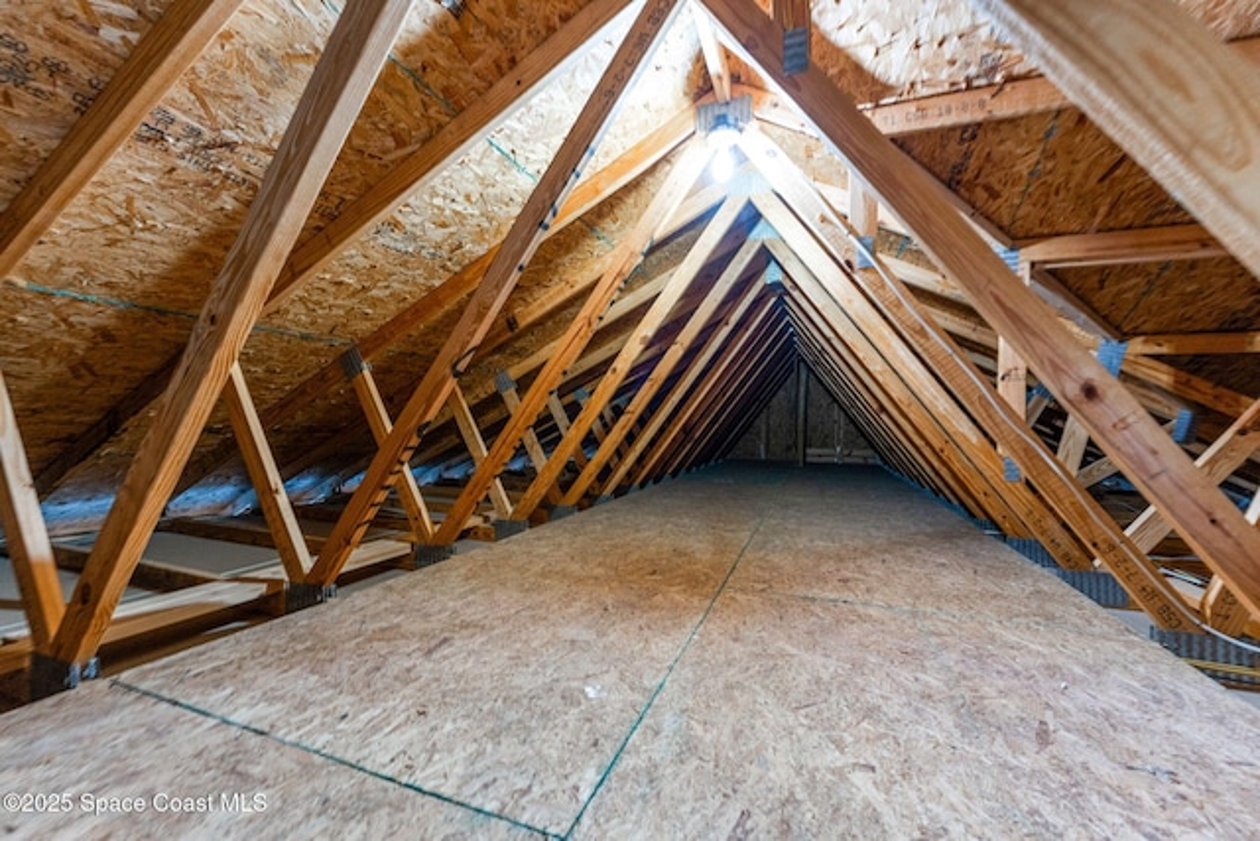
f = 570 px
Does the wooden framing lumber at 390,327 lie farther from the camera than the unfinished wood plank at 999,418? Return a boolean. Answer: True
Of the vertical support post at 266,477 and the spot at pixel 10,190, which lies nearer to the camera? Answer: The spot at pixel 10,190
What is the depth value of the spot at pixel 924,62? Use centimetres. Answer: 167.0 cm
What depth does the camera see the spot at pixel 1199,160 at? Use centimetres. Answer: 77.1 cm
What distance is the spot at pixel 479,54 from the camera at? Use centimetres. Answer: 169.9 cm
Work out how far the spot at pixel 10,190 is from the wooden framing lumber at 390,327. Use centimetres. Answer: 120.4 cm
